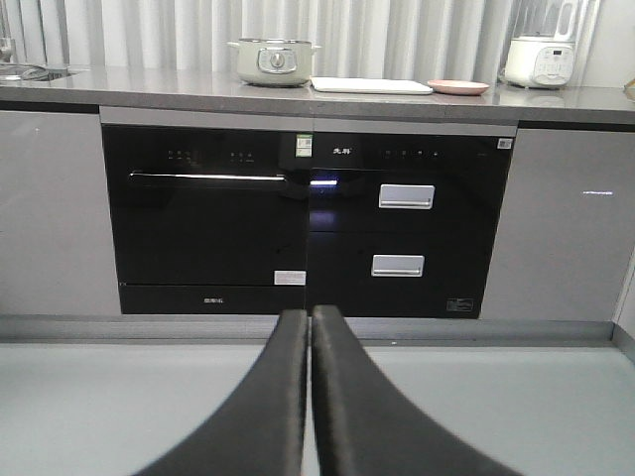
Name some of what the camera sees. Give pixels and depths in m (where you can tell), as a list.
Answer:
- grey plinth [99,327]: 1.591 m
- pot [275,60]: 1.574 m
- counter [60,94]: 1.309 m
- black oven [202,229]: 1.469 m
- tray [371,85]
- pink plate [457,87]

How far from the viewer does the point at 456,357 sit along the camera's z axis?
168.9 cm

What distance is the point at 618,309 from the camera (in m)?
1.702

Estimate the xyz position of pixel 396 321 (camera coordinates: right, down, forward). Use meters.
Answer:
(0.305, 0.353, 1.673)

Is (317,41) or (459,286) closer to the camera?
(459,286)

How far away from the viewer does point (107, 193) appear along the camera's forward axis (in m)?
1.407

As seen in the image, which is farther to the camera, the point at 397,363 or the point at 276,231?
the point at 397,363

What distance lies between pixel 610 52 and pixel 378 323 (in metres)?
1.445

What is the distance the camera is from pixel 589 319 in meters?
1.721

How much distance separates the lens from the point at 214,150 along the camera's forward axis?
4.521 ft

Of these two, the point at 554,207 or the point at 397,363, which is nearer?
the point at 554,207

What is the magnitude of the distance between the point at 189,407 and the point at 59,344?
50.0cm

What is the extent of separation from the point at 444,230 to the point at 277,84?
0.717 meters

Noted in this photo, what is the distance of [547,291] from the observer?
1.660 metres

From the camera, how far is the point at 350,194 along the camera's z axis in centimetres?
148.1

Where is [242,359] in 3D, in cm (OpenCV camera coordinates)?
(-20.8, 46.6, 162.4)

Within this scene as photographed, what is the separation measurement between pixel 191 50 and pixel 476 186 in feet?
3.995

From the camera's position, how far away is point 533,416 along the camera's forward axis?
143.7cm
